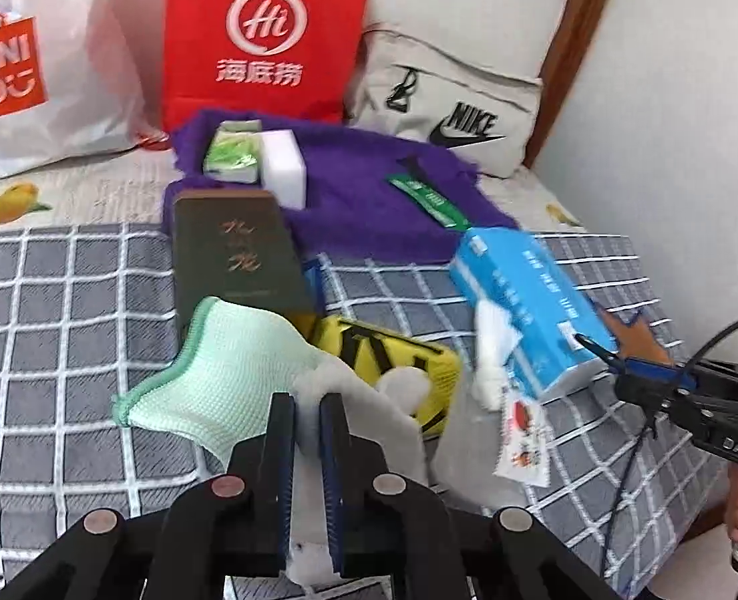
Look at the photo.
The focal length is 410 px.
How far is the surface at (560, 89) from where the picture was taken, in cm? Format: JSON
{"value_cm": 71.6}
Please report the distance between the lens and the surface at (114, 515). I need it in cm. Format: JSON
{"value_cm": 5.5}
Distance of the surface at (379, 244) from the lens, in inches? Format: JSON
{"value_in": 14.2}
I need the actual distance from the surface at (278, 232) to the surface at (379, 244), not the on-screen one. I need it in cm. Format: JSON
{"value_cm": 12.1}
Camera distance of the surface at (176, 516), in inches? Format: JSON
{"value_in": 2.3}
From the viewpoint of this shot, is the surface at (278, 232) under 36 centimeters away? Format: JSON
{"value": true}
